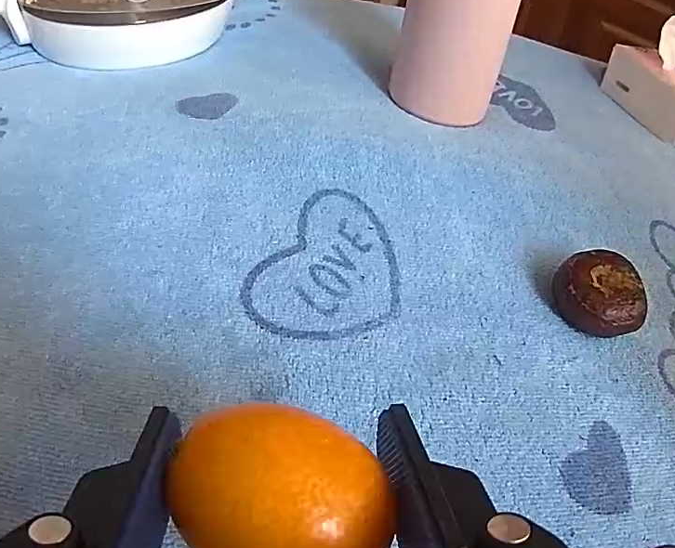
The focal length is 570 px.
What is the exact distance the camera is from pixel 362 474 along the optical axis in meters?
0.09

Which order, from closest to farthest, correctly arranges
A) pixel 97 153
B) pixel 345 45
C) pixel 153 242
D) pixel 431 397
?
pixel 431 397 < pixel 153 242 < pixel 97 153 < pixel 345 45

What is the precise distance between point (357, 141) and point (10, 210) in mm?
168

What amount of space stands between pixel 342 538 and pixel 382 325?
118 millimetres

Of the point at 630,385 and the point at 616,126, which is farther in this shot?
the point at 616,126

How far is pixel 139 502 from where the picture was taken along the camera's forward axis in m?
0.08

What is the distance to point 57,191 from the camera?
0.698 feet

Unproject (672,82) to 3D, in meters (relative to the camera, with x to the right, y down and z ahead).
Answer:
(0.264, -0.147, 0.372)

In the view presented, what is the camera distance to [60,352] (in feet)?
0.54

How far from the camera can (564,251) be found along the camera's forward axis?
25.4cm

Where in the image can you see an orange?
(283, 500)

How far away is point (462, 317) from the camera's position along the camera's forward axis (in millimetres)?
213

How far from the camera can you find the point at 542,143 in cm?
33.0

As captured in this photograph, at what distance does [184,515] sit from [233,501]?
0.01m

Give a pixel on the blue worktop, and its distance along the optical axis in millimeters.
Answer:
(99,256), 195 millimeters

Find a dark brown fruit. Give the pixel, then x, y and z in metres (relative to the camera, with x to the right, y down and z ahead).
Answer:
(599, 289), at (0.105, 0.006, 0.213)

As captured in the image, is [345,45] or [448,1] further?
[345,45]

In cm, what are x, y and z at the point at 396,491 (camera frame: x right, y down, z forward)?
(1.1, 4.0, 9.9)

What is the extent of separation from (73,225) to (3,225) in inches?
1.14

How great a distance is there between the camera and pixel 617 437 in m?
0.18
